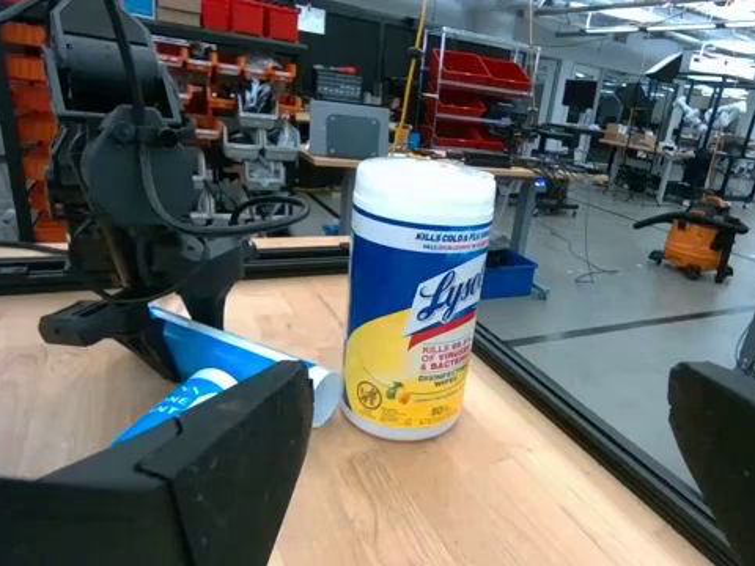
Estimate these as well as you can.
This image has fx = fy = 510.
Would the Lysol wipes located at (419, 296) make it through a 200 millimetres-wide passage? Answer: Yes
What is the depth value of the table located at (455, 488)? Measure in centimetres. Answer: 36.4 centimetres
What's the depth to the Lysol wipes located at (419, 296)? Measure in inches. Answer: 14.1 inches
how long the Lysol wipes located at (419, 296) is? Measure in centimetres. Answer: 21.7 centimetres
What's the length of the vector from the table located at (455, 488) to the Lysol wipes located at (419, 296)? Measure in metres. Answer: 0.141 metres
